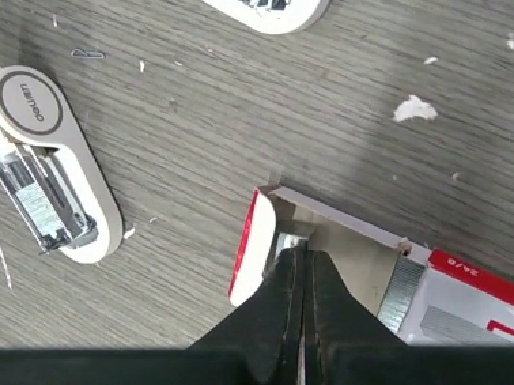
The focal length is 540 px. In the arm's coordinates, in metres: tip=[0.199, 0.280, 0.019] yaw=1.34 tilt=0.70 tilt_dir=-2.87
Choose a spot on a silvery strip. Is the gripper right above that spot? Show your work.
Silvery strip: at (400, 294)
Going straight down, the gripper lands at: (316, 251)
Error right in the image ≈ 0.028 m
Error up in the image ≈ -0.005 m
Image right, in the arm's axes = (cos(yaw), sin(yaw)) = (cos(1.34), sin(1.34)) = (0.229, 0.973)
Image up, in the arm's axes = (-sin(yaw), cos(yaw)) = (-0.973, 0.229)
Move = error right · image right + error up · image up = 0.028 · (0.229, 0.973) + (-0.005) · (-0.973, 0.229) = (0.011, 0.026) m
Goal = tip + move = (0.199, 0.280) + (0.011, 0.026) = (0.210, 0.306) m
Length of the move = √(0.011² + 0.026²) = 0.028 m
Lined up (within 0.02 m)? 0.028 ≥ 0.02, so no
